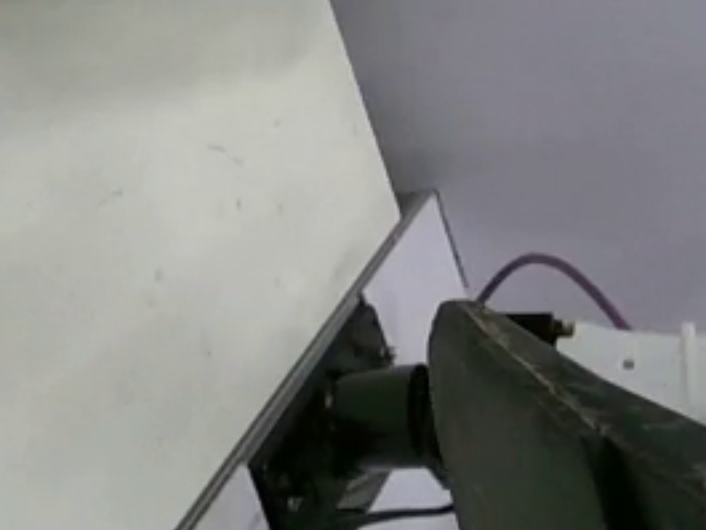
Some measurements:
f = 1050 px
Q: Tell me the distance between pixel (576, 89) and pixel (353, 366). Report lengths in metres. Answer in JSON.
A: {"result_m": 0.292}
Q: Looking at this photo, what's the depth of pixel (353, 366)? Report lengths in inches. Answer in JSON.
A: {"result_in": 27.4}
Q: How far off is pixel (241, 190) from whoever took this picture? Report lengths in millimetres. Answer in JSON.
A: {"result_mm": 613}
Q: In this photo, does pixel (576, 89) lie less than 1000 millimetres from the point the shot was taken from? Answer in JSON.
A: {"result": true}
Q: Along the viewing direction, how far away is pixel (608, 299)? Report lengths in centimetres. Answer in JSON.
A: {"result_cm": 90.3}
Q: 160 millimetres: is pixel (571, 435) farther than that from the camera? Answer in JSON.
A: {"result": false}
